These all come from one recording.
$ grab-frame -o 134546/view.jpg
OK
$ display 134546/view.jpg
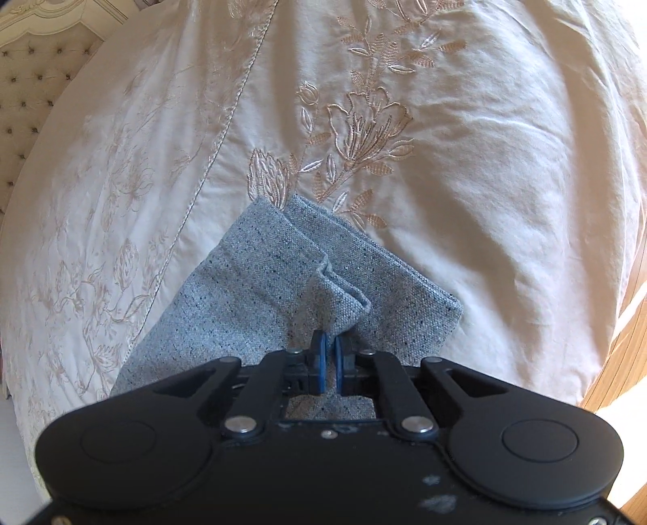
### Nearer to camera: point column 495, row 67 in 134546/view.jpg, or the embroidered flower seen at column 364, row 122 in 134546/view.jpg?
point column 495, row 67 in 134546/view.jpg

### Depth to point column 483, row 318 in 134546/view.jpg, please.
about 6.1 inches

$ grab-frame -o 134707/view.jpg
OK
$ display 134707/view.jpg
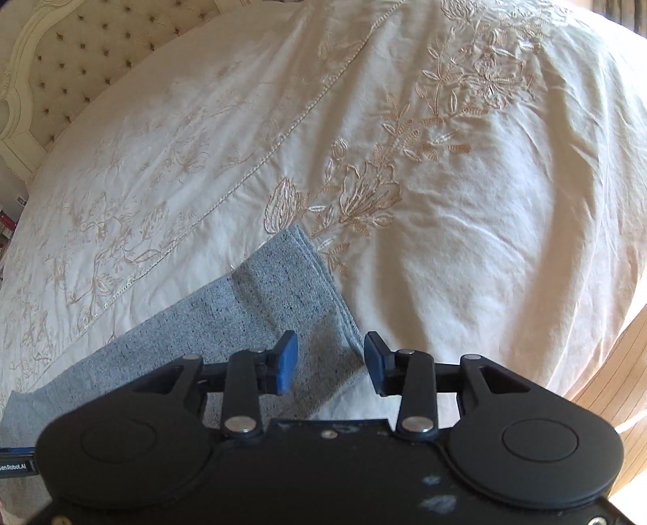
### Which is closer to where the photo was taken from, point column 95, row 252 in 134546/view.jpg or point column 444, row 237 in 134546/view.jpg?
point column 444, row 237 in 134546/view.jpg

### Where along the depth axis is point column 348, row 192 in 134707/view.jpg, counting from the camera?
about 9.8 inches

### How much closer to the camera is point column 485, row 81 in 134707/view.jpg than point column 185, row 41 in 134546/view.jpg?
5.6 inches

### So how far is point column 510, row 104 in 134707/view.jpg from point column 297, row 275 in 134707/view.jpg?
about 8.6 inches

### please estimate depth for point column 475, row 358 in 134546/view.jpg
about 6.0 inches

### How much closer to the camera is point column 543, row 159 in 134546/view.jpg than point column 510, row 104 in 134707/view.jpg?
1.7 inches

